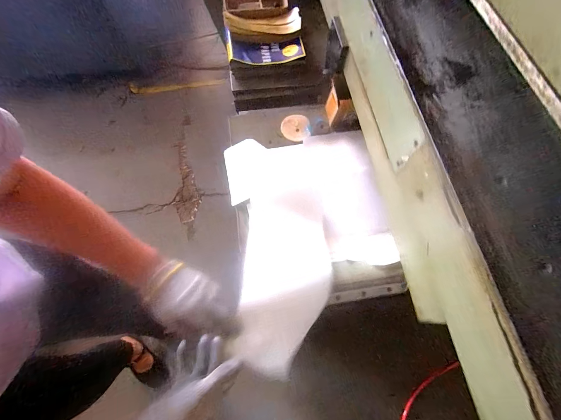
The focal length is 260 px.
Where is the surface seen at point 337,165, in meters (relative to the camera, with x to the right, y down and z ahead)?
(0.189, -0.148, 0.858)

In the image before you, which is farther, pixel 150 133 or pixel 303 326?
pixel 150 133

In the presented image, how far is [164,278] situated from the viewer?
1.252 feet

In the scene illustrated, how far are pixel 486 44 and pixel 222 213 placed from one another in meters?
1.121

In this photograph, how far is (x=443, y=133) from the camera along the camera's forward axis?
428 millimetres

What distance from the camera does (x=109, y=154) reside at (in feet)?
4.500

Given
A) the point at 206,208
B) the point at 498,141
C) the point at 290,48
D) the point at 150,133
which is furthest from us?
the point at 150,133

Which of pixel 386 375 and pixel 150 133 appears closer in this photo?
pixel 386 375

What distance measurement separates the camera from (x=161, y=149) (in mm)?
1434

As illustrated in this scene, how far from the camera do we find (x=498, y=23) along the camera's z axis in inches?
13.73

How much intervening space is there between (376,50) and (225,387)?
1.369 meters

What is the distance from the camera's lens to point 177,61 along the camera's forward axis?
5.842 feet

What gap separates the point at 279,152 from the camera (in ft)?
2.867

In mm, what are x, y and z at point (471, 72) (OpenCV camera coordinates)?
(358, -259, 482)

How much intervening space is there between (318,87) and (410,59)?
1.826ft

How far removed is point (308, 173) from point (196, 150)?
2.723 ft

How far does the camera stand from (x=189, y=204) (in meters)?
1.326

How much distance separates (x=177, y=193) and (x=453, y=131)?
123.9cm

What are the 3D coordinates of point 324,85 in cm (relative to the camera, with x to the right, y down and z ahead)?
(17.1, -48.4, 99.7)

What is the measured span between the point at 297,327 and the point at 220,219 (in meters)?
0.858

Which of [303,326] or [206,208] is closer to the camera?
[303,326]

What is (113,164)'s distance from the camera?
136.4 cm

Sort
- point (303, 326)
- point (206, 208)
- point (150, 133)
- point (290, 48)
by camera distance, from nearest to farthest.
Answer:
point (303, 326), point (290, 48), point (206, 208), point (150, 133)
